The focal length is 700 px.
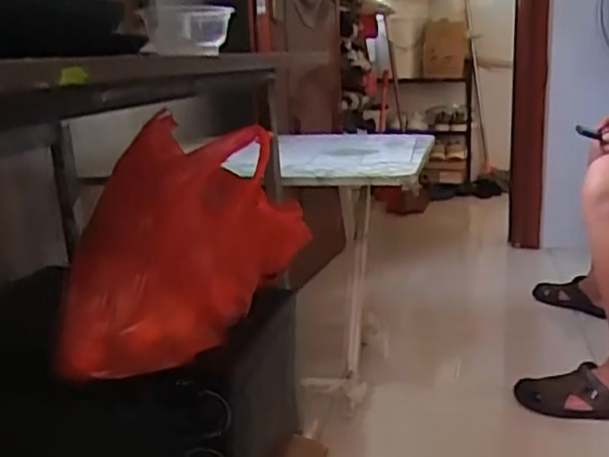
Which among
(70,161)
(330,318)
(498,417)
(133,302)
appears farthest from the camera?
(330,318)

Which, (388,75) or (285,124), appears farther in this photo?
(388,75)

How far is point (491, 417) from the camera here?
1.401 meters

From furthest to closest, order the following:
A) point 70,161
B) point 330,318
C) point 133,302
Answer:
point 330,318, point 70,161, point 133,302

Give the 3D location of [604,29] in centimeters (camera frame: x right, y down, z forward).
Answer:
(93.3, -62.1, 215.0)

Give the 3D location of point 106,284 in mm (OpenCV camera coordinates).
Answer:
(-223, 63, 806)

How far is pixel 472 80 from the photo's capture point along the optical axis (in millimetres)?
2678

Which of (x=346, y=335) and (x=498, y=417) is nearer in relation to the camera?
(x=498, y=417)

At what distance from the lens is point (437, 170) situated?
279.2 centimetres

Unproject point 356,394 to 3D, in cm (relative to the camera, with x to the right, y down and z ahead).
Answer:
(10.5, 33.2, 140.4)

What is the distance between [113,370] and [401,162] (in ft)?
2.066

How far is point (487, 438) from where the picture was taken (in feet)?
4.477

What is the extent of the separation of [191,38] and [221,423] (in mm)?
478

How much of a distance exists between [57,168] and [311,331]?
0.723 metres

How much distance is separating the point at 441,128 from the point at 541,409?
5.077 ft

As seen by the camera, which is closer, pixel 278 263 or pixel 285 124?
pixel 278 263

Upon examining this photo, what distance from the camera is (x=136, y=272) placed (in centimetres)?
81.5

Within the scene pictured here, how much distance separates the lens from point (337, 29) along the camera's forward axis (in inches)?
88.74

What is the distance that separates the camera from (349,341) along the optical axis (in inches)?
68.83

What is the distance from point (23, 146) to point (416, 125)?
6.353 feet

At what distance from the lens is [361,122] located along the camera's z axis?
272.7 centimetres

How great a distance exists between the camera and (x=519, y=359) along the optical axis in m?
1.988

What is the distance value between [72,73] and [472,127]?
2.514 m
